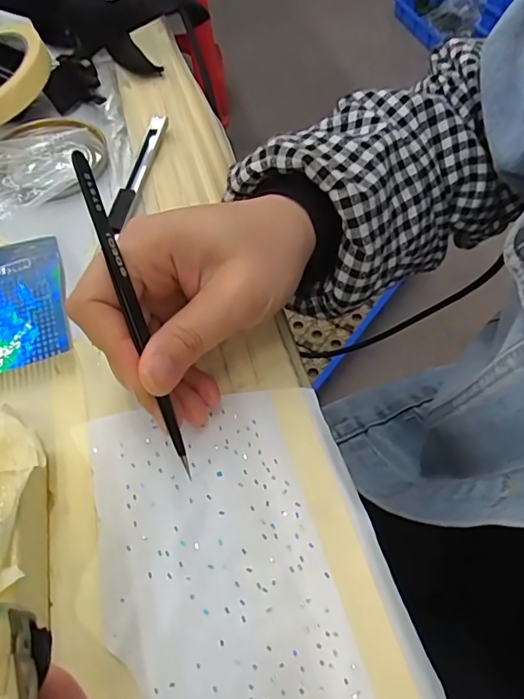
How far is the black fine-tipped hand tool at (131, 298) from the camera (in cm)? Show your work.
Edges: (76, 150), (188, 474)
Real size parallel to the image plane ≈ 13.7 cm
Size in pixels = √((188 - 76)² + (474 - 150)²) = 343 px
Focal length ≈ 510 px
Depth = focal length × real size / size in pixels = 510 × 13.7 / 343 = 20.4 cm
